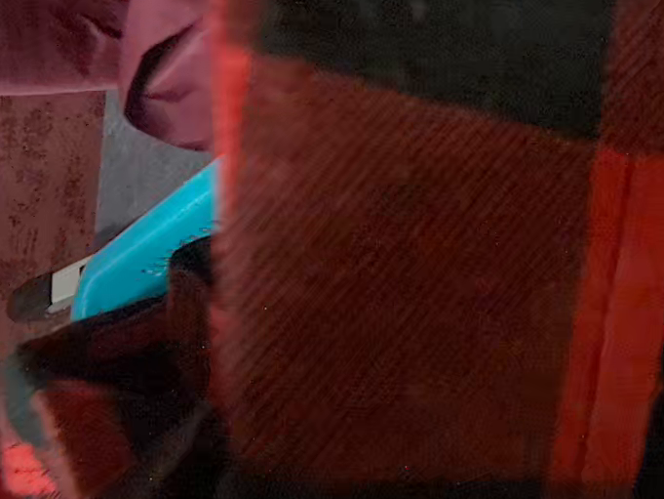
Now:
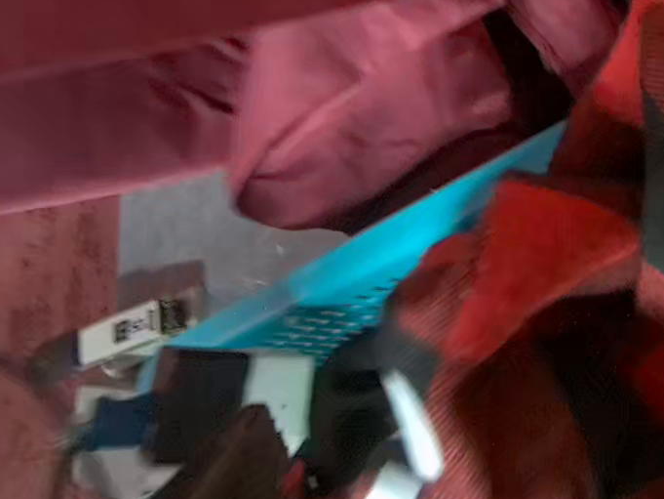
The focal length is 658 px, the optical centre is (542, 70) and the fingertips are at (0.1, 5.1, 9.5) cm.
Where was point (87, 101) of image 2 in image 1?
out of view
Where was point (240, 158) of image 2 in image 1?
[126, 72]
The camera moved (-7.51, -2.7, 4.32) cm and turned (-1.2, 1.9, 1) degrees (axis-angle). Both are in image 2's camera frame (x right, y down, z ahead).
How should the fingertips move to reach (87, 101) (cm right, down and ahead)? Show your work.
In image 1: out of view, so can't triangulate
Estimated depth ~ 17.6 cm
Right of the camera = (x - centre x) * depth / focal length = (87 - 542) * 17.6 / 658 = -12.2 cm
Down from the camera = (y - centre y) * depth / focal length = (101 - 70) * 17.6 / 658 = 0.8 cm
Offset = (right, down, depth) - fingertips = (-12.2, 0.8, 17.6) - (0.1, 5.1, 9.5) = (-12.3, -4.3, 8.1) cm
Between the fingers? no
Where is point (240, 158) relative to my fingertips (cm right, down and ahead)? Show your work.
In image 1: (126, 72)
Lens distortion: small
Corrected for the turn = (126, 72) rotated by (1.2, -1.9, -1) degrees = (95, 66)
Parallax in x = 95 - 240 = -145 px
Pixels from centre = 95 - 542 = -447 px
Depth = (focal length * move right - pixels from centre * move ahead) / parallax = (658 * (-7.51) - (-447) * 4.32) / (-145) = (-4941.58 - (-1931.04)) / (-145) = -3010.54 / (-145) = 20.8 cm
Right of the camera ~ -9.6 cm
Down from the camera ~ 2.6 cm
Offset = (right, down, depth) - fingertips = (-9.6, 2.6, 20.8) - (0.1, 5.1, 9.5) = (-9.7, -2.5, 11.3) cm
Between the fingers? no
